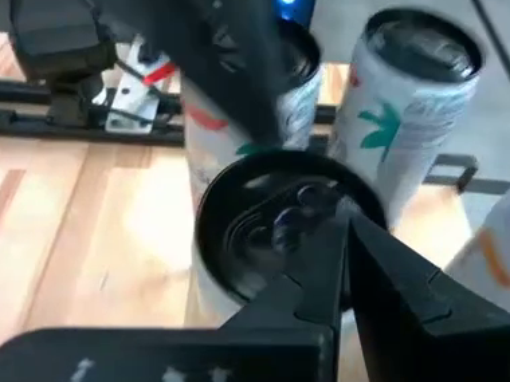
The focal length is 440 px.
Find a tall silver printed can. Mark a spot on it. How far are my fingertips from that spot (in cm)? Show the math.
Where the fingertips would meet: at (353, 239), depth ≈ 10.9 cm
Tall silver printed can: at (416, 66), depth ≈ 17.9 cm
Ahead = object depth − fingertip depth = 17.9 − 10.9 = 7.0 cm
Right of the fingertips ≈ 3.3 cm
Down from the fingertips ≈ -5.9 cm
Straight-line distance = √(ahead² + right² + down²) = √(7.0² + 3.3² + (-5.9)²) = 9.7 cm
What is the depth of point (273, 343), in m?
0.034
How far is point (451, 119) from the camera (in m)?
0.192
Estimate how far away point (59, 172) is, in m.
0.473
